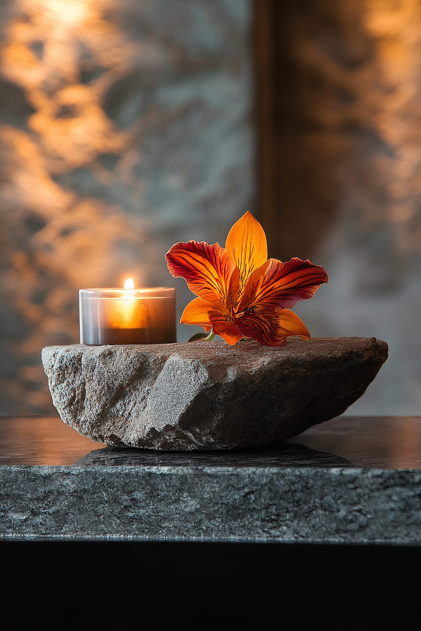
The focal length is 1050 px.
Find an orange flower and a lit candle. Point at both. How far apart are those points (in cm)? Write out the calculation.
Orange flower: pixel (243, 286), depth ≈ 53.7 cm
Lit candle: pixel (127, 315), depth ≈ 54.6 cm
Difference in the image plane ≈ 6.2 cm
Depth difference = 54.6 - 53.7 = 0.9 cm
Distance = sqrt(difference in the image plane^2 + depth difference^2) = sqrt(6.2^2 + 0.9^2) = 6.3 cm
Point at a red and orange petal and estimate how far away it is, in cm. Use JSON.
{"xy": [282, 283], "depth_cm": 52.5}
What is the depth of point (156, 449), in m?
0.526
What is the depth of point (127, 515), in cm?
49.0
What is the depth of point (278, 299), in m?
0.528
